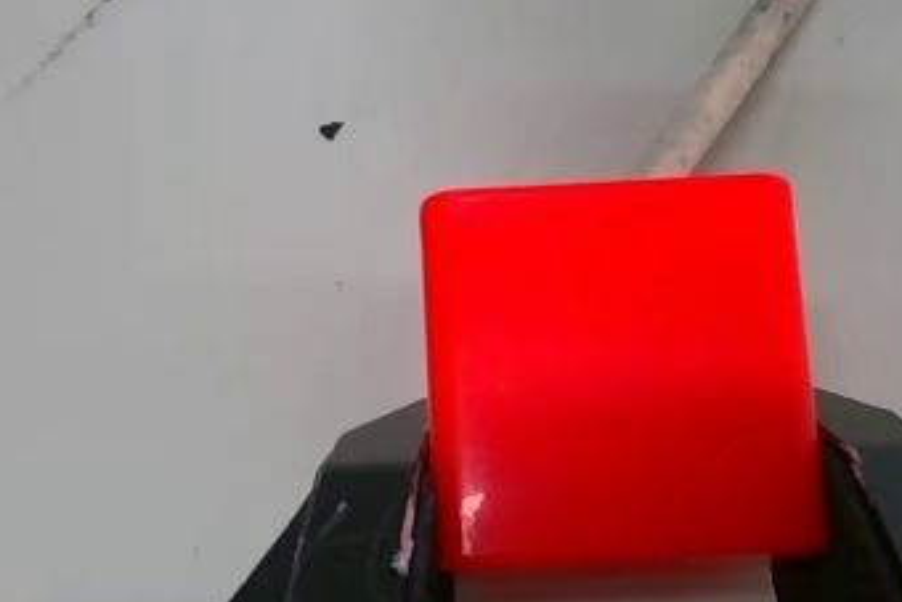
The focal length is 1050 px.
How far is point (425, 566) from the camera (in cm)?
7.2
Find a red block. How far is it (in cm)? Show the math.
Position in the image: (619, 354)
Endpoints: (610, 184), (633, 563)
Apparent span = sqrt((633 - 610)^2 + (563 - 184)^2) = 380 px
Real span: about 2.9 cm
Distance = focal length * real span / apparent span = 1050 * 2.9 / 380 = 8.0 cm
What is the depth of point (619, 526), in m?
0.075
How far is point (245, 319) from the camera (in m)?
0.105
